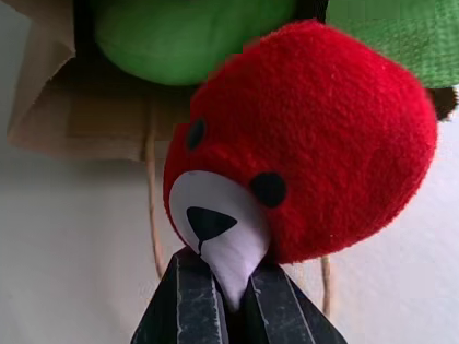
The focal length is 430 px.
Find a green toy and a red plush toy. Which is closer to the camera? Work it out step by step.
Green toy: at (172, 22), depth ≈ 17.0 cm
Red plush toy: at (305, 147), depth ≈ 6.8 cm
Compare the depths: 6.8 < 17.0
Closer to the camera: red plush toy
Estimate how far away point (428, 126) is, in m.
0.067
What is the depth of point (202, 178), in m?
0.075
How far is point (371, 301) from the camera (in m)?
0.172
